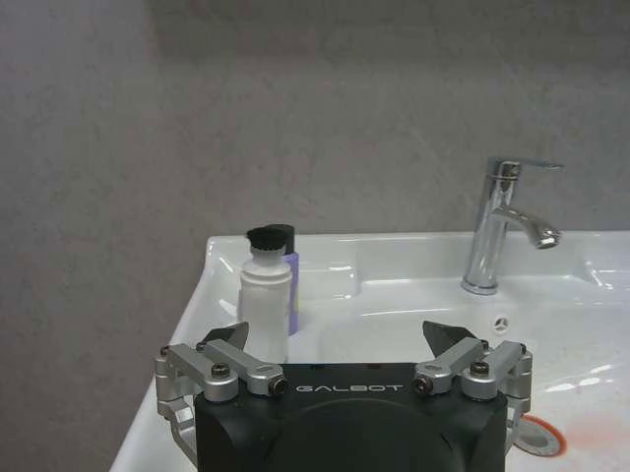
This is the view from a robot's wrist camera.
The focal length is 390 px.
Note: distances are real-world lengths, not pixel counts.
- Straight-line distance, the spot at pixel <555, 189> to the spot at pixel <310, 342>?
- 466 millimetres
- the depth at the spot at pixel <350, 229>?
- 591 millimetres
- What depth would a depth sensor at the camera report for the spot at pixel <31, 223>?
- 539 millimetres
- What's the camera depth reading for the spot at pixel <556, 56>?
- 552 millimetres
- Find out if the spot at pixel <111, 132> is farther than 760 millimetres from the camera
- no
